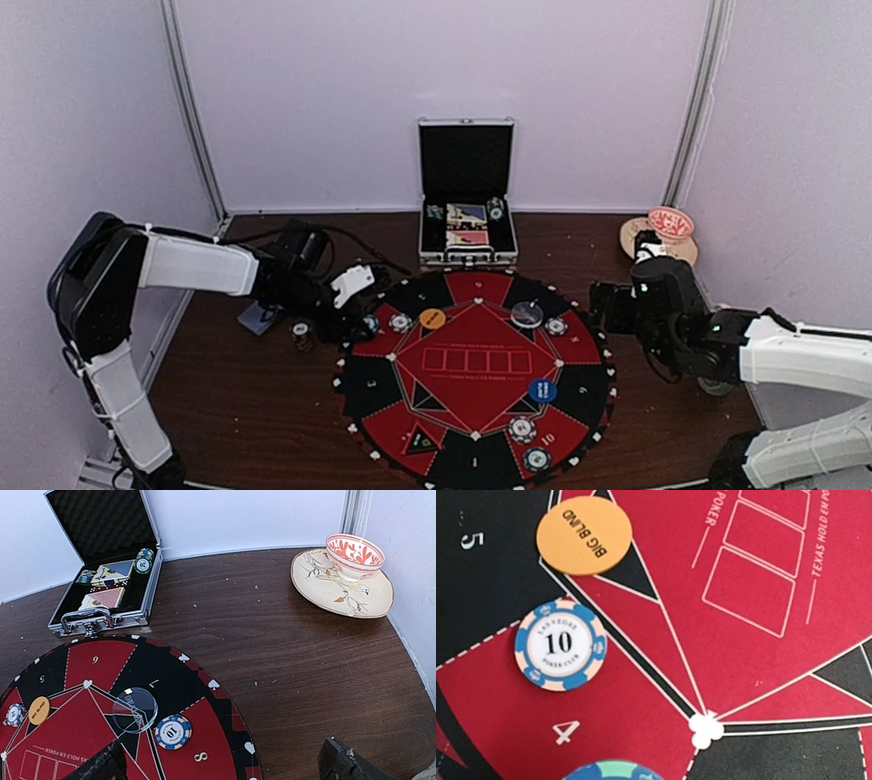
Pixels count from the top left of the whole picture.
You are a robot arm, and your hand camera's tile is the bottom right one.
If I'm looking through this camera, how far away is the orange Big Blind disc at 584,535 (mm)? 157
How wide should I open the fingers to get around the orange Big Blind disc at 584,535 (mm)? 49
